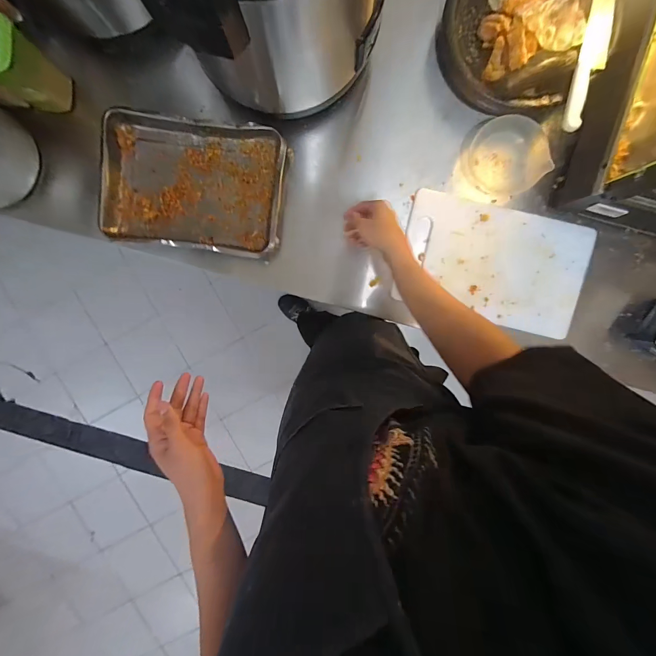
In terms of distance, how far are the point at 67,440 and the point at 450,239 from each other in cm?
209.7

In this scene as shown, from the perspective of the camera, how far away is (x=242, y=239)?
27.48 inches

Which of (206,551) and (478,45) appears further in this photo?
(478,45)

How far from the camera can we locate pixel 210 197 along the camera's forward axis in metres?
0.71

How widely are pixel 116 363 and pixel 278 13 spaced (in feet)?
5.46

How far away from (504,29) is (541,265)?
460mm

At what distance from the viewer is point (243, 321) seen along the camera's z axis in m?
1.54

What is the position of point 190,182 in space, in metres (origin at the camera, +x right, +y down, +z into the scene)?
(-0.313, -0.330, 0.702)

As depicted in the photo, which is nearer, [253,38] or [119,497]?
[253,38]

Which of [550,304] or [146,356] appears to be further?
[146,356]

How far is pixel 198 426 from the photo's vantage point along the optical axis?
0.49m

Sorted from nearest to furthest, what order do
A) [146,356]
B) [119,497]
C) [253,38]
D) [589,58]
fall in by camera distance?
[253,38] → [589,58] → [146,356] → [119,497]

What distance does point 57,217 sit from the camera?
2.457 ft

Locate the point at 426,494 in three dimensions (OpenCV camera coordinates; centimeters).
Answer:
(6.7, 11.2, 21.8)

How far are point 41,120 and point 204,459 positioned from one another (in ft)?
2.67

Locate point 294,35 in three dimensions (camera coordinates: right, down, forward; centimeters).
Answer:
(-5.7, -49.6, 51.9)

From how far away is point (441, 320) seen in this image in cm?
45.3

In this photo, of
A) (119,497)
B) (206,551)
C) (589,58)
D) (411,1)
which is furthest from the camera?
(119,497)

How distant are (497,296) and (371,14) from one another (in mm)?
586

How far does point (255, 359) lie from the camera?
5.130 ft

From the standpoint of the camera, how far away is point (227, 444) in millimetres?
1513

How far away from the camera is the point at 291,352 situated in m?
1.55

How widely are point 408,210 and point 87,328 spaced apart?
170.3cm
